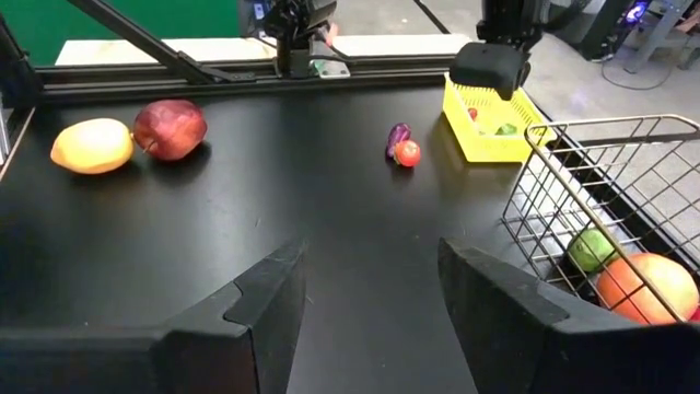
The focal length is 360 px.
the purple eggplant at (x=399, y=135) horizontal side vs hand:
right
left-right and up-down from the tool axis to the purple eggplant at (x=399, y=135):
57mm to the right; 34mm down
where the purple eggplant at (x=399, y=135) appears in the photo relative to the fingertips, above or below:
above
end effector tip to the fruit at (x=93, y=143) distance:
381mm
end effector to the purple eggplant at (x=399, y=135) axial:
372mm
